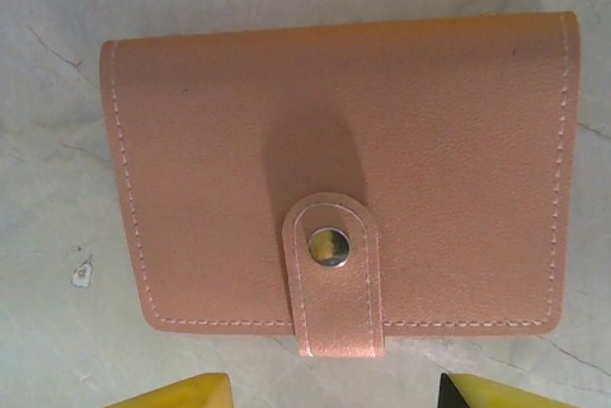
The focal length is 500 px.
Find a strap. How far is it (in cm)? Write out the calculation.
Position in the image: (334, 286)
Endpoints: (287, 278), (379, 273)
Size in the image = √((379 − 287)² + (278 − 273)²) = 92 px
Actual size ≈ 2.2 cm
Distance from the camera = focal length × actual size ÷ size in the image = 500 × 2.2 ÷ 92 = 12.0 cm
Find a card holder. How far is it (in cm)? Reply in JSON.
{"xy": [341, 172], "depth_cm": 11.0}
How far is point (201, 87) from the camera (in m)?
0.111
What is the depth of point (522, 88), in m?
0.101
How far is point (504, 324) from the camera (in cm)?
11.7
